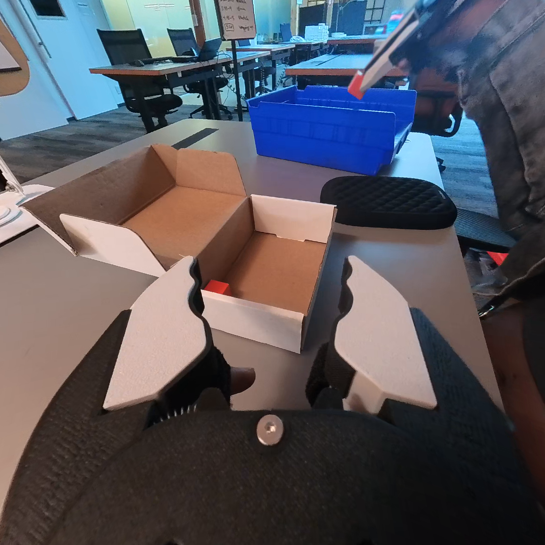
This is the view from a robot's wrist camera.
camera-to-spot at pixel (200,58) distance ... 220.4cm.
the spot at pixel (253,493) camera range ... 4.1cm.
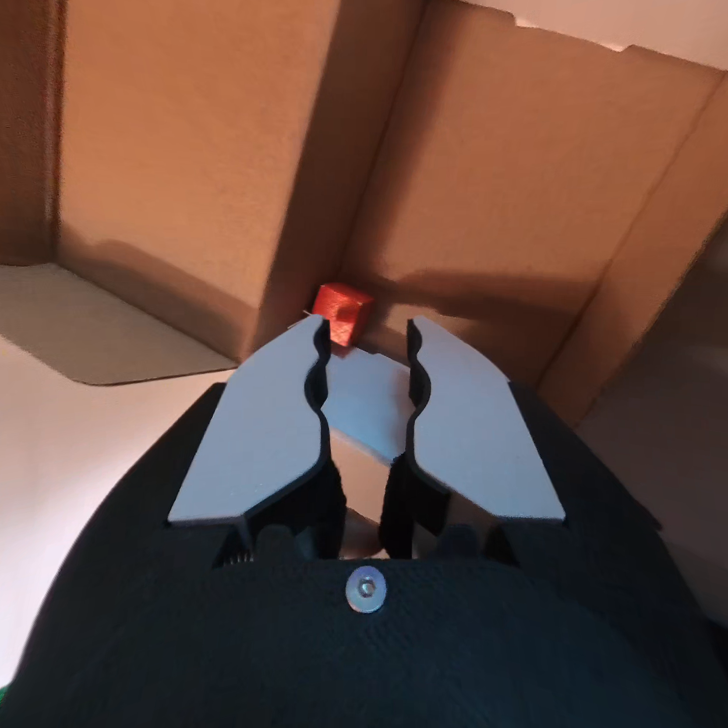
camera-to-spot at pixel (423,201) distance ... 14.4cm.
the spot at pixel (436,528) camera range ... 7.5cm.
